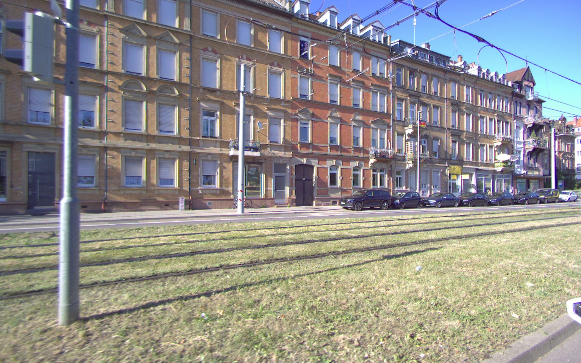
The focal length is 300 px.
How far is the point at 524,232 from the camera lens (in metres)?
9.04

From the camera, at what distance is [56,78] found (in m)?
2.88

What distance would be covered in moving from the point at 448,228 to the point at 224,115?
1804cm

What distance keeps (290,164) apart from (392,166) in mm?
12321

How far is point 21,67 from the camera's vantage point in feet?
8.93

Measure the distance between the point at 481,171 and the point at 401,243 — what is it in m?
39.8

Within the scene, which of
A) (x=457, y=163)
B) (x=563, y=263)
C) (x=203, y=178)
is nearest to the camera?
(x=563, y=263)

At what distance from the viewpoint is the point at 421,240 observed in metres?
7.61

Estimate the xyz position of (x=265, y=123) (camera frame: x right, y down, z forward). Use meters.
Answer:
(-2.24, -4.78, 24.75)

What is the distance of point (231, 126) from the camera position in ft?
76.6

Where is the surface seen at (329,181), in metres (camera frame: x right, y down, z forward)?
(4.17, -0.20, 34.11)

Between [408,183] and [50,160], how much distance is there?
3226cm

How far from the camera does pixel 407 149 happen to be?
32181 mm

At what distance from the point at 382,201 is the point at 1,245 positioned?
22.8 m

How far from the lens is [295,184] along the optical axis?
2640 cm

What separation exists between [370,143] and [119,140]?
80.9 feet

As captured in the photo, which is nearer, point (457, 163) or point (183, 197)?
point (183, 197)

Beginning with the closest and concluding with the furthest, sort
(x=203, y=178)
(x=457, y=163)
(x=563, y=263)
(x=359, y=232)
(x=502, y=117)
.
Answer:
(x=563, y=263)
(x=359, y=232)
(x=203, y=178)
(x=457, y=163)
(x=502, y=117)

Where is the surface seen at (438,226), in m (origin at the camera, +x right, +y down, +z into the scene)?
(5.07, 1.43, 10.38)

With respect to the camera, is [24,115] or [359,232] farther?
[24,115]

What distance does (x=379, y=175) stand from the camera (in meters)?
32.2

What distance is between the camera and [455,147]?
121ft

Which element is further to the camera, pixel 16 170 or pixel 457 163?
pixel 457 163
